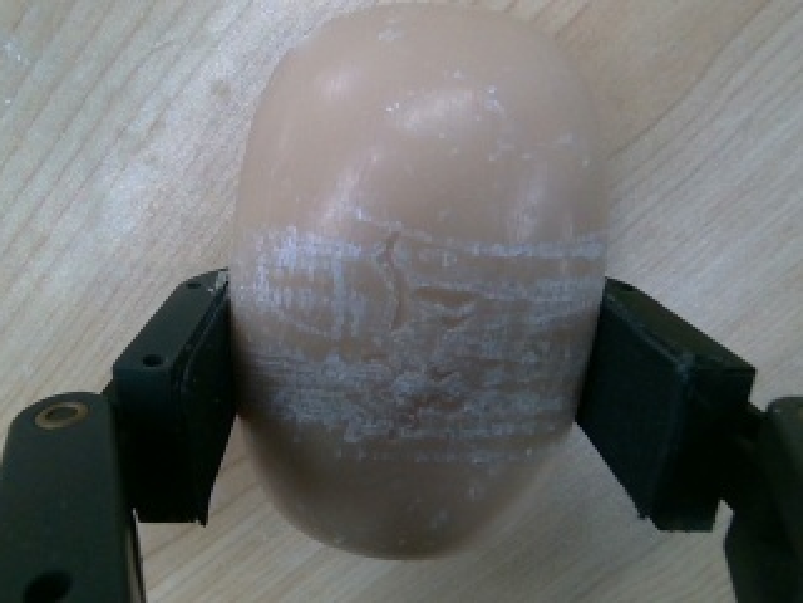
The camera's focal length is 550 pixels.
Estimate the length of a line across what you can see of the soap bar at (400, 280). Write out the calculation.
Actual size: about 4.9 cm
Endpoints: (229, 268), (599, 295)
Size in the image = sqrt((599 - 229)^2 + (295 - 268)^2) = 371 px
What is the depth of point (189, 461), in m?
0.068
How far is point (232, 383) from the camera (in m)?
0.083
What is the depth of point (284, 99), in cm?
6.7
